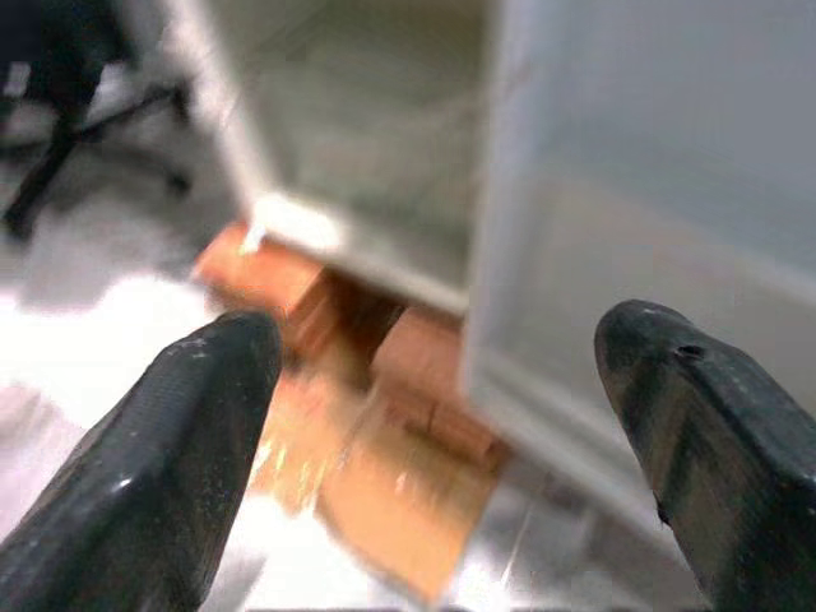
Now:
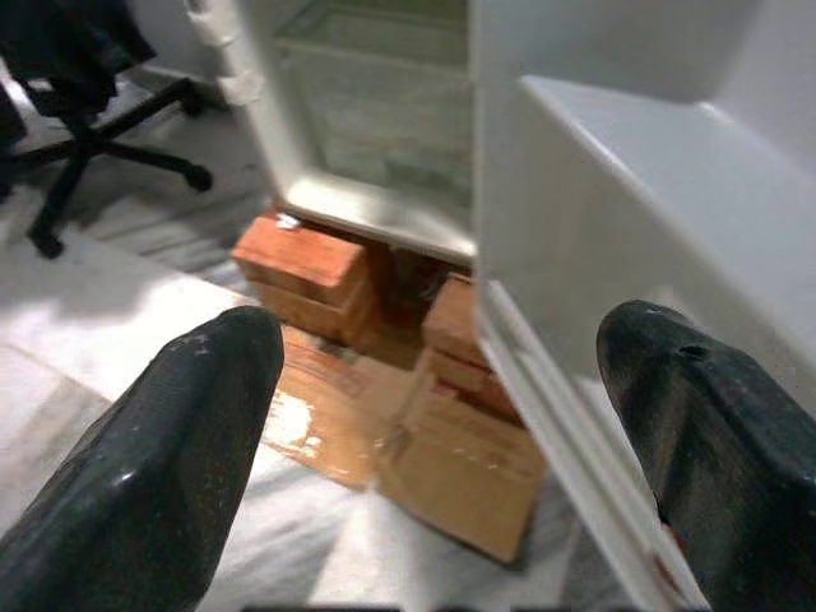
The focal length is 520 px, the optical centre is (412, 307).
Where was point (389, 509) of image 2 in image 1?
[324, 533]
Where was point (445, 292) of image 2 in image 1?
[402, 322]
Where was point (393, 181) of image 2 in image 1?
[360, 209]
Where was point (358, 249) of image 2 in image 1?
[320, 271]
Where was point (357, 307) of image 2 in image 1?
[314, 331]
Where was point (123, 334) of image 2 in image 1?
[82, 331]
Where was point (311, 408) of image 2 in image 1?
hidden
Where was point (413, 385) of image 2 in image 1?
[363, 413]
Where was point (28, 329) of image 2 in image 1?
out of view
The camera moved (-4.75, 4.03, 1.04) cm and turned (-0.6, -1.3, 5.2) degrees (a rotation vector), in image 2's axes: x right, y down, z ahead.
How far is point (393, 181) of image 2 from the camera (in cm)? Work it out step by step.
Same point in image 1: (360, 209)
Lens distortion: small
Without the rotation = (360, 209) rotated by (0.6, 1.3, -5.2) degrees = (363, 208)
Shift in x = 363 - 393 = -30 px
Pixels from centre = 363 - 412 = -49 px
Depth = (focal length · move right - pixels from centre · move ahead) / shift = (520 · (-4.75) - (-49) · 1.04) / (-30) = (-2470 - (-50.96)) / (-30) = -2419.04 / (-30) = 80.6 cm
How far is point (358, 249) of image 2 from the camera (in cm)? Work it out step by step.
Same point in image 1: (320, 271)
Lens distortion: small
Without the rotation = (320, 271) rotated by (0.6, 1.3, -5.2) degrees = (329, 274)
Shift in x = 329 - 358 = -29 px
Pixels from centre = 329 - 412 = -83 px
Depth = (focal length · move right - pixels from centre · move ahead) / shift = (520 · (-4.75) - (-83) · 1.04) / (-29) = (-2470 - (-86.32)) / (-29) = -2383.68 / (-29) = 82.2 cm
